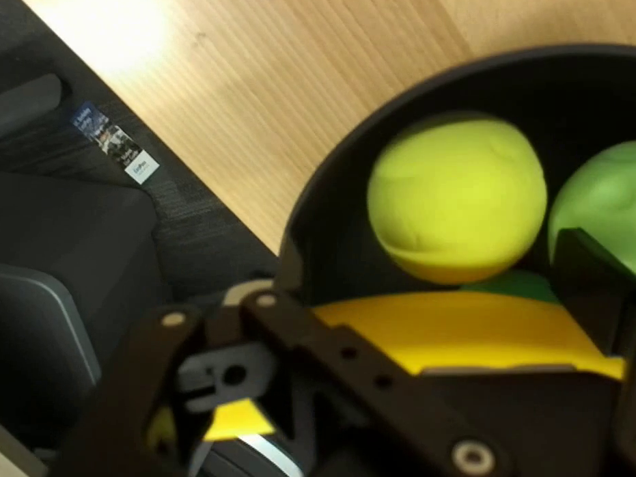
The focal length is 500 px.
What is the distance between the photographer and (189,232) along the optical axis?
3.855 ft

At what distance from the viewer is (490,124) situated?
158 mm

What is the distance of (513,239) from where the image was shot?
0.156m

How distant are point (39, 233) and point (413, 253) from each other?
0.997m

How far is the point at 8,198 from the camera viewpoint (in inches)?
43.48

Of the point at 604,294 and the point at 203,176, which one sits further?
the point at 203,176

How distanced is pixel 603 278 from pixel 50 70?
1187 mm

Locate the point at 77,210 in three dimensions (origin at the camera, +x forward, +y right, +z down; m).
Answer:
(1.070, -0.488, -0.058)

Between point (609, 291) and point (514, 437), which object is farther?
point (609, 291)

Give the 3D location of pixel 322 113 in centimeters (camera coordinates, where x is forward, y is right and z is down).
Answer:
(20.6, 0.2, -5.1)

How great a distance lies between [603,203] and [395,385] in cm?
11.2

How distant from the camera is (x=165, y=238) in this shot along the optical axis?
120.6 cm

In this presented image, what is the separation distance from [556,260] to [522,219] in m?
0.019

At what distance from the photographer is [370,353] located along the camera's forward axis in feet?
0.290

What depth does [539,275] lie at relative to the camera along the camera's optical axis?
0.603 ft

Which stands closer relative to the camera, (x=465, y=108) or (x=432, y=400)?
(x=432, y=400)

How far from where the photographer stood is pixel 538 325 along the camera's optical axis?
14.3 centimetres

